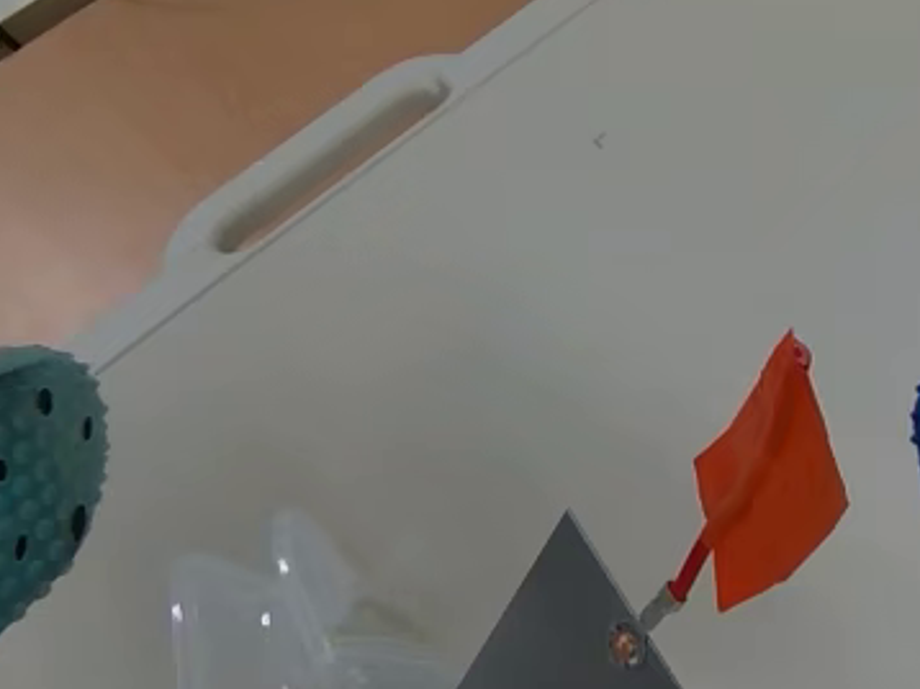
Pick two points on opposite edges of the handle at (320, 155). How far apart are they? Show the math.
True span ≈ 13.5 cm
Edge pixels: (169, 269), (453, 56)
Span in pixels = √((453 - 169)² + (269 - 56)²) = 355 px
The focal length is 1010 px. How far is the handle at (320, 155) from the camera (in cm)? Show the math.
Distance = focal length × true span / span in pixels = 1010 × 13.5 / 355 = 38.4 cm
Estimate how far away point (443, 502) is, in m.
0.30
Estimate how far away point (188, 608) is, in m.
0.29
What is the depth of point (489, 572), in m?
0.29
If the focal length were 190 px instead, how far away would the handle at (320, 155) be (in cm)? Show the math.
Distance = focal length × true span / span in pixels = 190 × 13.5 / 355 = 7.2 cm
